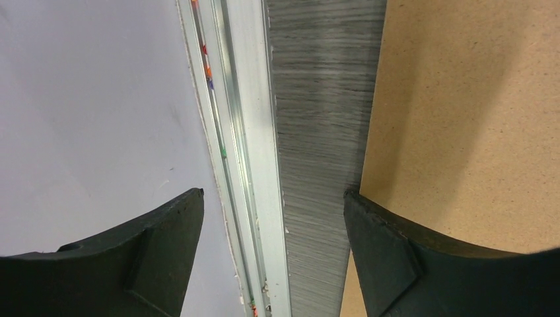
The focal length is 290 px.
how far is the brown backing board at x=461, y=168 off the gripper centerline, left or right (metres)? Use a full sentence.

In the left-right direction, the brown backing board at x=461, y=168 is displaced from the claw by 0.077 m to the right.

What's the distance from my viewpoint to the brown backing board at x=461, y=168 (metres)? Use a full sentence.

The camera is separated from the brown backing board at x=461, y=168 by 0.116 m.

